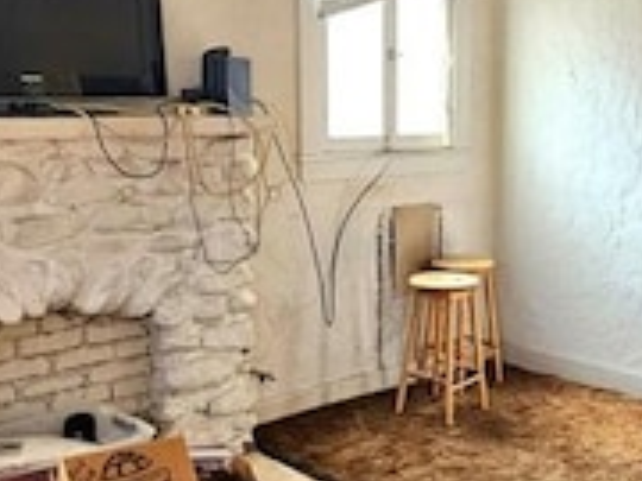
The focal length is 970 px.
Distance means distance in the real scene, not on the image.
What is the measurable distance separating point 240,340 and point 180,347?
0.21m

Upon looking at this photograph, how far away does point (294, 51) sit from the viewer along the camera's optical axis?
382 cm

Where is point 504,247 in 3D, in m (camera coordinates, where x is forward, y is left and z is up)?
(4.64, -0.91, -0.04)

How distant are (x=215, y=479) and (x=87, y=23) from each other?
4.84ft

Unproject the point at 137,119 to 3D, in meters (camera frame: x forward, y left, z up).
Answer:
(3.16, 0.53, 0.37)

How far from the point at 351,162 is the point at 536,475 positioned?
1.50 meters

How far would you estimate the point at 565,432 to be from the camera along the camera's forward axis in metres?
3.70

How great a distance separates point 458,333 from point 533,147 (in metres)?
1.02

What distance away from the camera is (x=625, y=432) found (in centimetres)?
368

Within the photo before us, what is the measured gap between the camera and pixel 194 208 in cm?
336

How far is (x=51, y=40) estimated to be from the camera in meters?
3.09

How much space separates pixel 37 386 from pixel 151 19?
1251 millimetres

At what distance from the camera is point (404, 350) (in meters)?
4.14

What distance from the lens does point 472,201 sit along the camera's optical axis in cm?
454

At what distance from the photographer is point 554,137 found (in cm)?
434

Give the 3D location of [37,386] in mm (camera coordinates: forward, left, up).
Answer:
(3353, 884, -480)

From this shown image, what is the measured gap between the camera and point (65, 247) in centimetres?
314

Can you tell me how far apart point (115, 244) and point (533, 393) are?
197 cm
